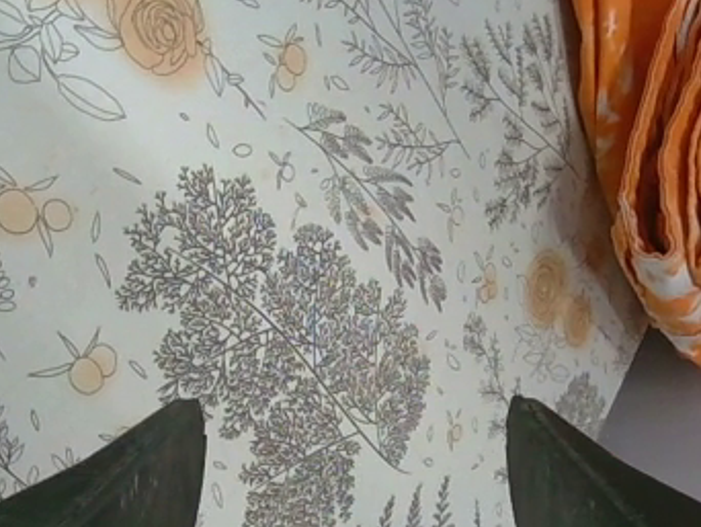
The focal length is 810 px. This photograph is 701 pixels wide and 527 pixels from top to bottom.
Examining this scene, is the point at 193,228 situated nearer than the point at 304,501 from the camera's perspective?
Yes

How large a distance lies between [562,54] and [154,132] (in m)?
0.238

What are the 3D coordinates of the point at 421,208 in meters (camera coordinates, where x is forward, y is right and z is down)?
(0.322, 0.028, -0.022)

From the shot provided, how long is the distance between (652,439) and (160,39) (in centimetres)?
39.6

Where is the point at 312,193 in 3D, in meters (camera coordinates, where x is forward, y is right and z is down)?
(0.277, -0.013, -0.023)

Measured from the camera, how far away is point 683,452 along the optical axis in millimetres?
477

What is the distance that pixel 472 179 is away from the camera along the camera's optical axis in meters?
0.346

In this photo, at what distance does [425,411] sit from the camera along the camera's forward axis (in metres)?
0.332

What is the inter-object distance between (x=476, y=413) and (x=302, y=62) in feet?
0.581

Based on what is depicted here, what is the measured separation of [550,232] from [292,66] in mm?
183

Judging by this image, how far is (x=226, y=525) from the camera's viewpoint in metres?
0.257

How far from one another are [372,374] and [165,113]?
12.8 cm

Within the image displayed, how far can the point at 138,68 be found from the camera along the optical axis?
8.86 inches

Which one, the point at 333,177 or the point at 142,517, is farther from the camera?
the point at 333,177

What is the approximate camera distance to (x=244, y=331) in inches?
10.16

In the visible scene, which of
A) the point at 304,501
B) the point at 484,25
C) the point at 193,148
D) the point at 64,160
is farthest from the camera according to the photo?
the point at 484,25

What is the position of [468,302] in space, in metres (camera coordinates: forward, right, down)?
(0.349, 0.051, 0.017)

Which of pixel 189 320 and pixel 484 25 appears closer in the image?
pixel 189 320

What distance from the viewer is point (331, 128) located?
0.282m

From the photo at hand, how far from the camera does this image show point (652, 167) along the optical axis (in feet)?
1.282

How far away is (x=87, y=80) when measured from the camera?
214 mm

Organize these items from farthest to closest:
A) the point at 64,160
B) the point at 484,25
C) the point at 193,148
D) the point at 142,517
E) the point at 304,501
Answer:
the point at 484,25 → the point at 304,501 → the point at 193,148 → the point at 64,160 → the point at 142,517

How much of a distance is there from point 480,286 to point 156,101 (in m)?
0.178
